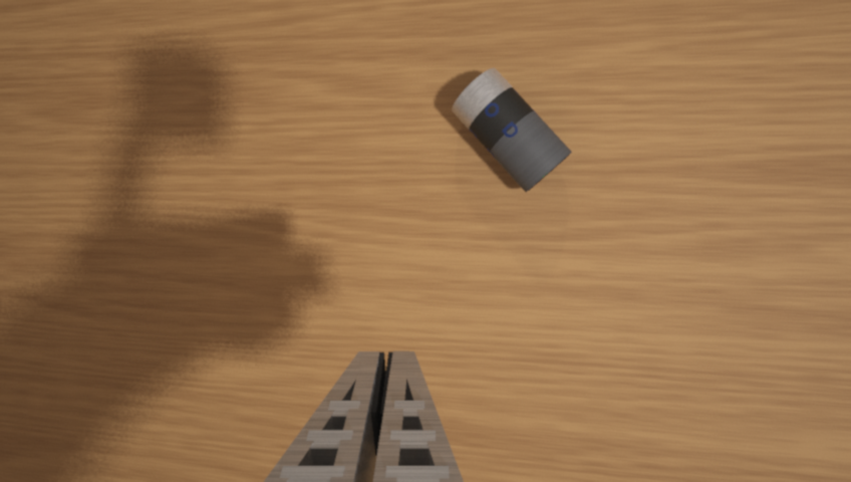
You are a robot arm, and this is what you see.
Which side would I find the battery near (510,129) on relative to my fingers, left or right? Right, as far as I can tell.
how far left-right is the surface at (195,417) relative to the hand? It's 12.3 cm to the left.
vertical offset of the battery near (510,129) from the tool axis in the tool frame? Shift 1.1 cm up to line up.
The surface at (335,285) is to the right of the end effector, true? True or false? False.
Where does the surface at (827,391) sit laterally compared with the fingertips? Estimate: 17.9 cm to the right.
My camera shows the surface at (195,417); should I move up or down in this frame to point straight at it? Go down.
